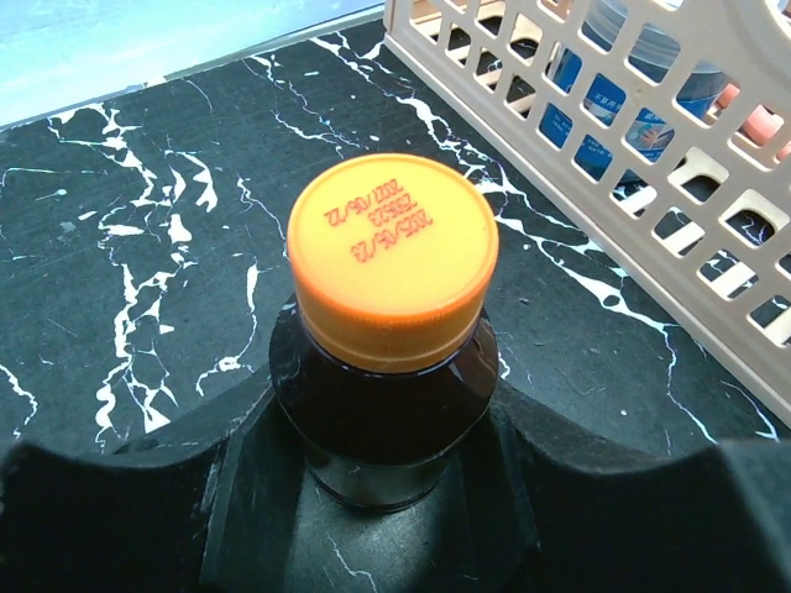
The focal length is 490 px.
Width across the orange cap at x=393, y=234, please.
About 2.9 cm, judging by the image.

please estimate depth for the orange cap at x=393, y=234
The orange cap at x=393, y=234 sits about 7.0 cm away.

